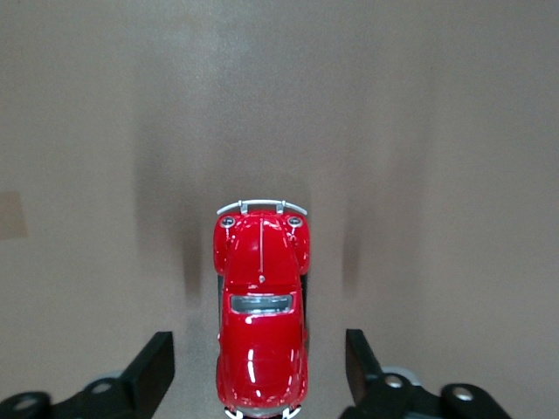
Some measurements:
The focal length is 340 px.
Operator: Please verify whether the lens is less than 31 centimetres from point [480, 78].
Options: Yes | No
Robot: Yes
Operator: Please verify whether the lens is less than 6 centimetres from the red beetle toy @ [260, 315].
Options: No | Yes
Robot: No
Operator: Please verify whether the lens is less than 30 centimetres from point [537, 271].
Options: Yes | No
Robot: Yes
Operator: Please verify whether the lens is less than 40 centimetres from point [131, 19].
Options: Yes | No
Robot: Yes
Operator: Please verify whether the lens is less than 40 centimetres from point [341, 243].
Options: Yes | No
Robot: Yes
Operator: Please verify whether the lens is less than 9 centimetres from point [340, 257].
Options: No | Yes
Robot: No
